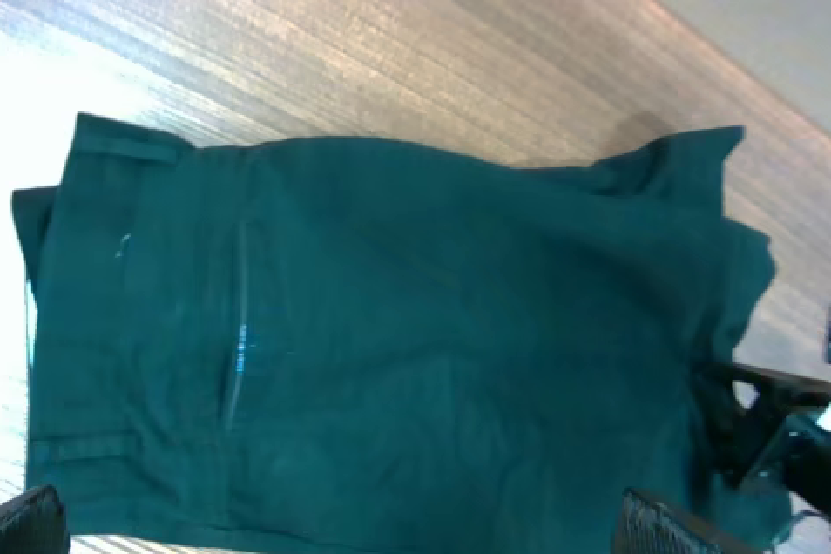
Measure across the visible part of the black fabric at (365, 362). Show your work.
Actual size ≈ 45.1 cm
Opposite edges: (34, 355), (697, 370)
Size in the image = √((697 - 34)² + (370 - 355)²) = 663 px
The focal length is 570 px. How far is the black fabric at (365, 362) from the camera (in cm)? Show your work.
Depth = focal length · actual size / size in the image = 570 · 45.1 / 663 = 38.8 cm
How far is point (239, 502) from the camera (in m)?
0.335
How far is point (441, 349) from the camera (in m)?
0.370
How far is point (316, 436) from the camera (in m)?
0.347
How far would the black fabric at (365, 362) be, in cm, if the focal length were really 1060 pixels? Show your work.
Depth = focal length · actual size / size in the image = 1060 · 45.1 / 663 = 72.1 cm
